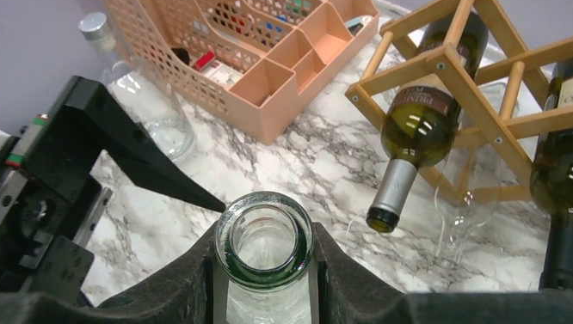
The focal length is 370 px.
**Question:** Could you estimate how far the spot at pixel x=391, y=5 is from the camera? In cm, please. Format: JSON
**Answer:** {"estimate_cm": 75.1}

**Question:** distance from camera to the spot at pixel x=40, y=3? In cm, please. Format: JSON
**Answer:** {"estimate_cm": 60.4}

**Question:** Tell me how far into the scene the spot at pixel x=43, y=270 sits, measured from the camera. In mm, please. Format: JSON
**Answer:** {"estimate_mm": 207}

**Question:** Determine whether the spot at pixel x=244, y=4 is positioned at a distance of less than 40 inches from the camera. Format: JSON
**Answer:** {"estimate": true}

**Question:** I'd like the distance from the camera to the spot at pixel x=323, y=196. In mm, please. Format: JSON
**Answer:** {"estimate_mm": 532}

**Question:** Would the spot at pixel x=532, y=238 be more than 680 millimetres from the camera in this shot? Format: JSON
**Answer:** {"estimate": false}

